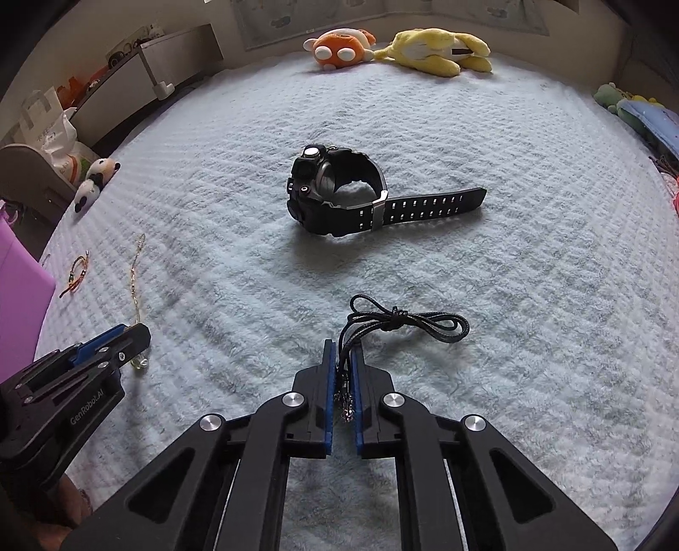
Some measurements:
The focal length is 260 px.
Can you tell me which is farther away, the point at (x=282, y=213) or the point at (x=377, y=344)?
The point at (x=282, y=213).

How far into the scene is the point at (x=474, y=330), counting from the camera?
12.1 cm.

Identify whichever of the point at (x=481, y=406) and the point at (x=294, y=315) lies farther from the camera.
The point at (x=294, y=315).

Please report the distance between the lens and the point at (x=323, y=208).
14.6 cm.

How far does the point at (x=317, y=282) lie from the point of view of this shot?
14.9 cm.

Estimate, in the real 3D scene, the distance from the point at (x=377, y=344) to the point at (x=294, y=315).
4.7 cm.

